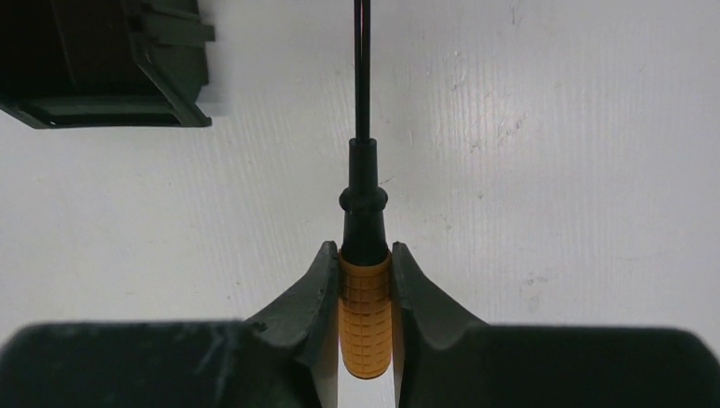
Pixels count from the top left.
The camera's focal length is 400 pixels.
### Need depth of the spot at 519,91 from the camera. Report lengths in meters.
0.250

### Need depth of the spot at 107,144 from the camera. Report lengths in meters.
0.294

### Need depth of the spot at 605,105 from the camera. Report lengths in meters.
0.248

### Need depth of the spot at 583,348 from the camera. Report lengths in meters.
0.033

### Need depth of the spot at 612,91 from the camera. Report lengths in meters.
0.245

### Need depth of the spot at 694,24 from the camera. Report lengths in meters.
0.228

